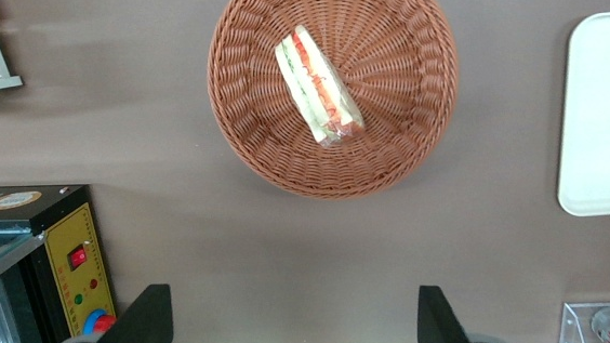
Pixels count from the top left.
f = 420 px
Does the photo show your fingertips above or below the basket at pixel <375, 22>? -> below
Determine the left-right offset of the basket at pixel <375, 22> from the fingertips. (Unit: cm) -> right: 7.0cm
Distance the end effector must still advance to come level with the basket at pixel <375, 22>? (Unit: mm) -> 374mm
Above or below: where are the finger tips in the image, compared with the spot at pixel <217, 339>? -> above
